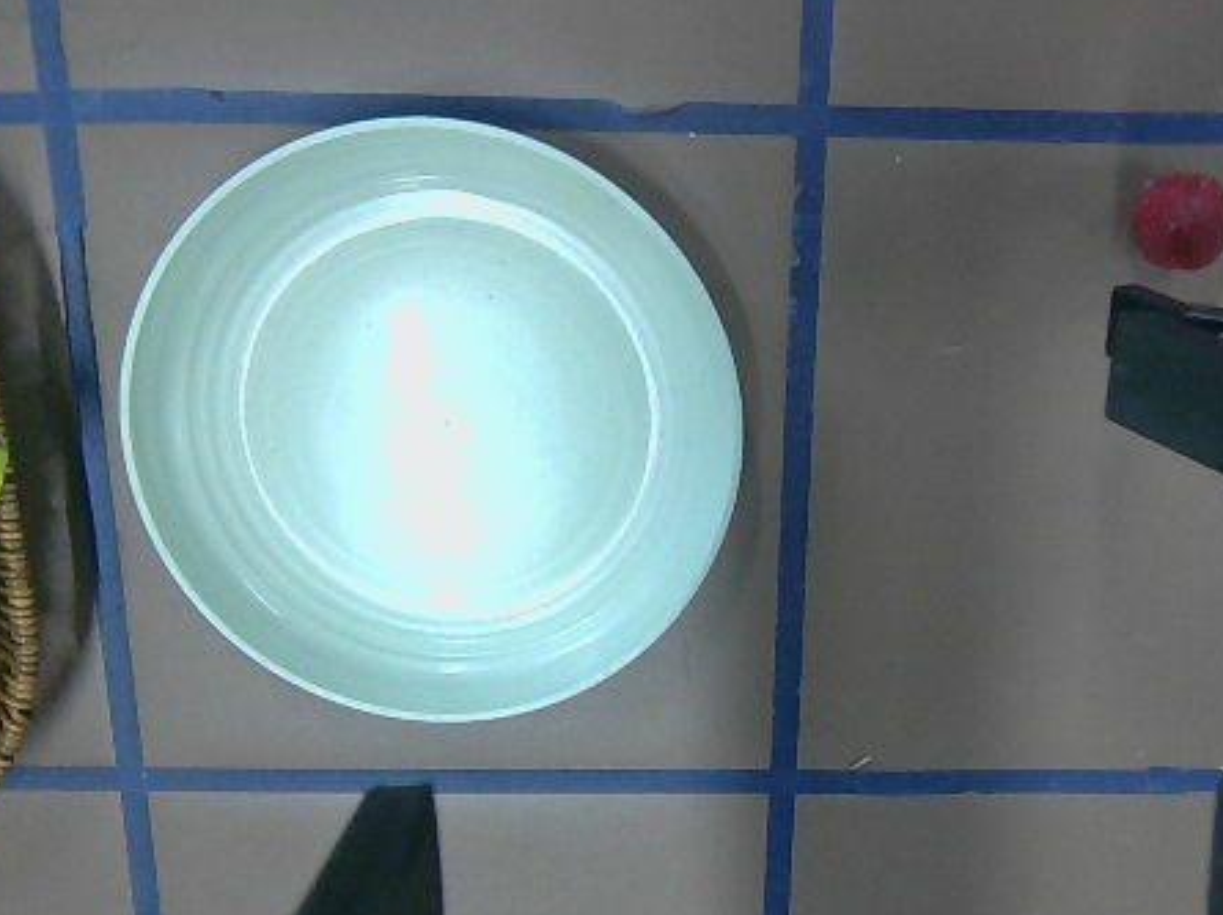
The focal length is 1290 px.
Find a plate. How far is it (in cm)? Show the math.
Pixel: (432, 663)
Edge pixels: (119, 420), (743, 420)
Size in the image = 743 - 119 = 624 px
Actual size: about 19.7 cm
Depth = focal length * actual size / size in the image = 1290 * 19.7 / 624 = 40.7 cm
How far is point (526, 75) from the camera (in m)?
0.402
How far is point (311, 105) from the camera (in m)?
0.402
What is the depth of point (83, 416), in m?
0.428
